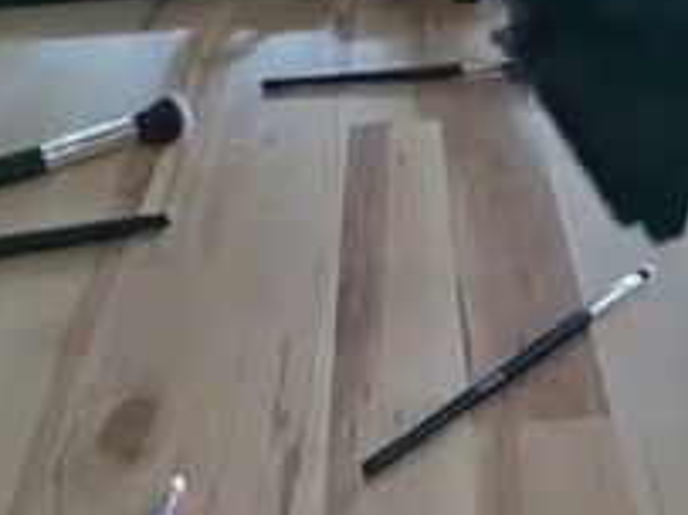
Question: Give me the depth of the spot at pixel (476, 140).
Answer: 512 mm

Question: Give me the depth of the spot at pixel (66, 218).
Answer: 486 mm

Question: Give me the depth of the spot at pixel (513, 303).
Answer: 396 mm

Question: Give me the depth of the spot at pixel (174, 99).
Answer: 540 mm

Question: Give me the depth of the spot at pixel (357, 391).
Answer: 361 mm

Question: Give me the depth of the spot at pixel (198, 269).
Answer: 438 mm

